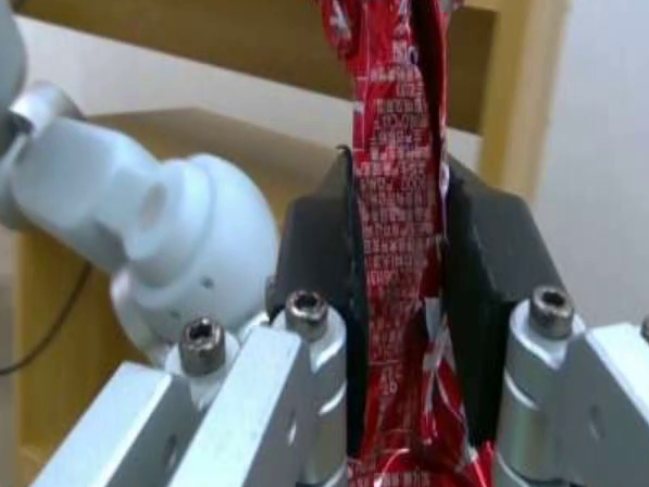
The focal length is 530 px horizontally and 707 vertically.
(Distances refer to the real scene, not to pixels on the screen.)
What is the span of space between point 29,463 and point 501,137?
32.63 inches

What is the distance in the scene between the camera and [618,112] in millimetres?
994

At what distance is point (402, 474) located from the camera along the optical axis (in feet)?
0.39

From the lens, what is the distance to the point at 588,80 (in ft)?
3.32

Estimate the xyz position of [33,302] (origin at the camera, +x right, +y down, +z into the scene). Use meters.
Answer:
(-0.447, 0.067, 0.839)

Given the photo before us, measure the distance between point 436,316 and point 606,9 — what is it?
1.07 m

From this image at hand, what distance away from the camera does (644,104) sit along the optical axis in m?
0.97

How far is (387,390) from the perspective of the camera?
0.383ft

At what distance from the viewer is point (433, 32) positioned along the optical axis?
0.11 m

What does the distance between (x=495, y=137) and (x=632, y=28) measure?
29.54 inches

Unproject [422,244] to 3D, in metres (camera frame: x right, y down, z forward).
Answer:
(0.021, 0.000, 0.114)

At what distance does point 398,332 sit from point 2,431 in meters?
1.15

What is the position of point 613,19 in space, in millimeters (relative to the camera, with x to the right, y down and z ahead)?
(558, -324, 973)

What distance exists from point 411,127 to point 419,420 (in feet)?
0.16

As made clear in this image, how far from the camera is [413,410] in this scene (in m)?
0.12

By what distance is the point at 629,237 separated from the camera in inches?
40.02

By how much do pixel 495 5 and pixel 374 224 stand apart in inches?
13.45

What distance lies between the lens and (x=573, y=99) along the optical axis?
1028 millimetres
